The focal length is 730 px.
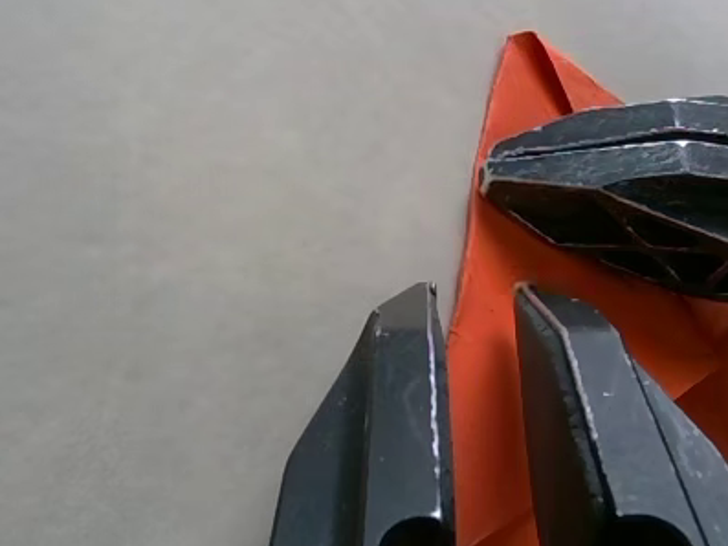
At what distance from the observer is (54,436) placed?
86mm

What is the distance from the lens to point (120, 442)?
0.292 ft

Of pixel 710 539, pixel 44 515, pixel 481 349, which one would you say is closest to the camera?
pixel 710 539

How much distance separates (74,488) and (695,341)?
0.356ft

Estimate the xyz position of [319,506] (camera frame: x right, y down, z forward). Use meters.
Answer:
(-0.004, 0.021, 0.065)

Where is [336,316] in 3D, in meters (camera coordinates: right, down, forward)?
(-0.004, 0.006, 0.107)

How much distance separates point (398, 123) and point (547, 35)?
0.178 feet

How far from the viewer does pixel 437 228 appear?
0.397 feet

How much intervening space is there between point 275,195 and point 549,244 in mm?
49

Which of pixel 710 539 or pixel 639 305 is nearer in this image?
pixel 710 539

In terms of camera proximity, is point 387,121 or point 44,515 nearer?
point 44,515

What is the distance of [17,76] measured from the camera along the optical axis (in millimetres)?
101

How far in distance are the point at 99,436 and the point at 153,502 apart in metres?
0.01

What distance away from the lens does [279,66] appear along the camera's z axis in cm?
12.0

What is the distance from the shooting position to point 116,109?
0.10m

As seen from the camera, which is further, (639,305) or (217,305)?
(639,305)

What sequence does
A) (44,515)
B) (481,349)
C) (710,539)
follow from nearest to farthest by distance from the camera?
(710,539), (44,515), (481,349)

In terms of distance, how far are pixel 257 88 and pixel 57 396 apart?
5.6cm

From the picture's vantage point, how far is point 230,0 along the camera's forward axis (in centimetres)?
12.1

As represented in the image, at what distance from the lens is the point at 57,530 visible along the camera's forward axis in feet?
0.27

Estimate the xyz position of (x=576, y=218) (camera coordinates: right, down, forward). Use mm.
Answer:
(35, -9, 117)

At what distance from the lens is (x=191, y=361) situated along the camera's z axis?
96 millimetres
